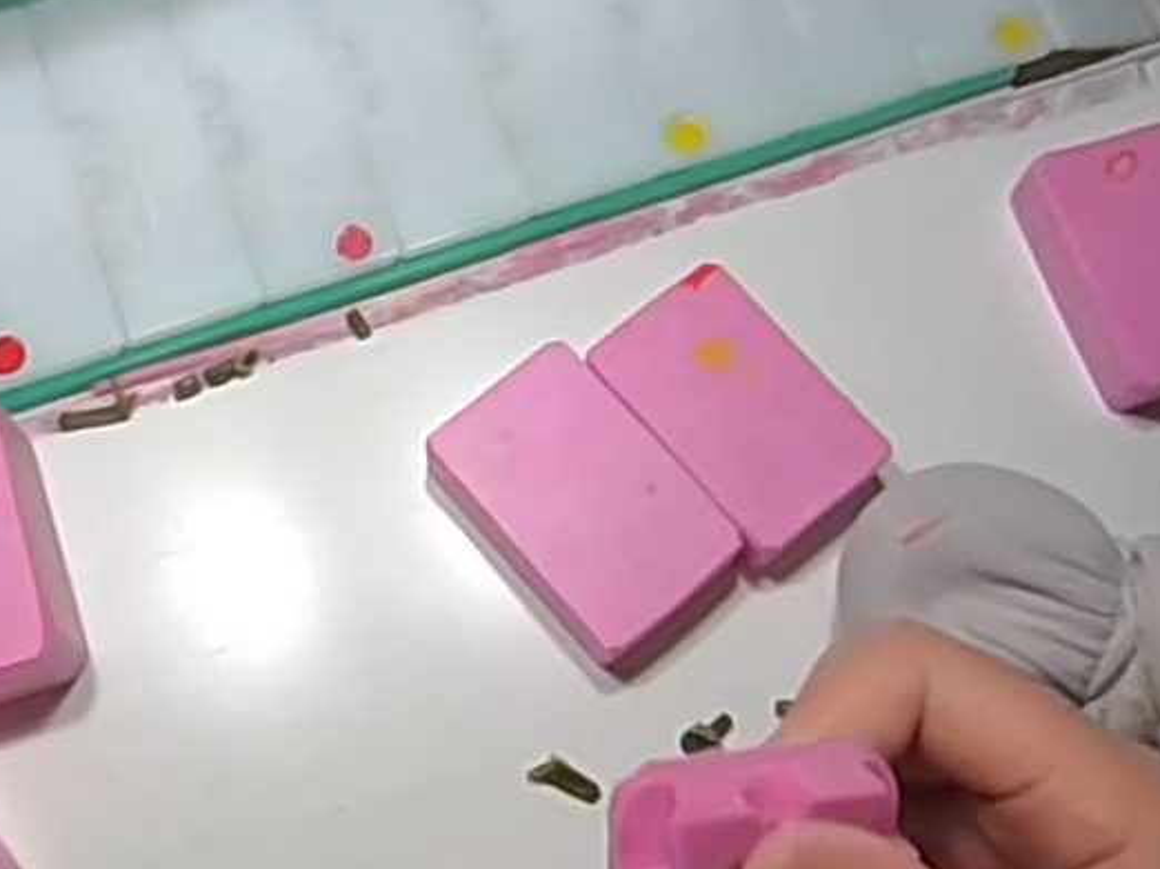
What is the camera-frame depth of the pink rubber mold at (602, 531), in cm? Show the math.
Edge pixels: (485, 391), (691, 624)
True span across the view: about 7.7 cm
Span in the image = sqrt((691 - 485)^2 + (624 - 391)^2) = 311 px
Focal length: about 1330 px
Distance = focal length * true span / span in the image = 1330 * 7.7 / 311 = 32.9 cm
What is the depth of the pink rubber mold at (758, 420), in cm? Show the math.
Edge pixels: (653, 300), (837, 530)
True span across the view: about 7.4 cm
Span in the image = sqrt((837 - 653)^2 + (530 - 300)^2) = 295 px
Distance = focal length * true span / span in the image = 1330 * 7.4 / 295 = 33.4 cm
